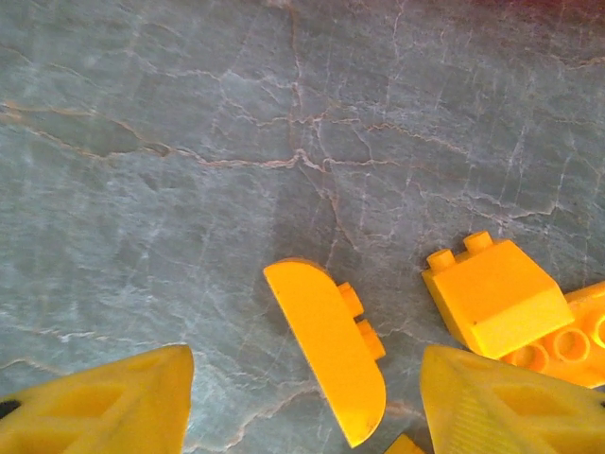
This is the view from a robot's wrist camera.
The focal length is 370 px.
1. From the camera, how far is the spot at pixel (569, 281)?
14.8 centimeters.
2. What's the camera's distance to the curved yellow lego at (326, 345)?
11.8 centimeters.
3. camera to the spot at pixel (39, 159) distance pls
15.5 centimeters.
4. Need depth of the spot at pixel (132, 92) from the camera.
15.5 centimeters.
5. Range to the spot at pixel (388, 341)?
14.9 centimeters.
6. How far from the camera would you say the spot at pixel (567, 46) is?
15.2 centimeters.
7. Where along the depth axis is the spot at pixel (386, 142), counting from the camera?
15.2 centimeters.
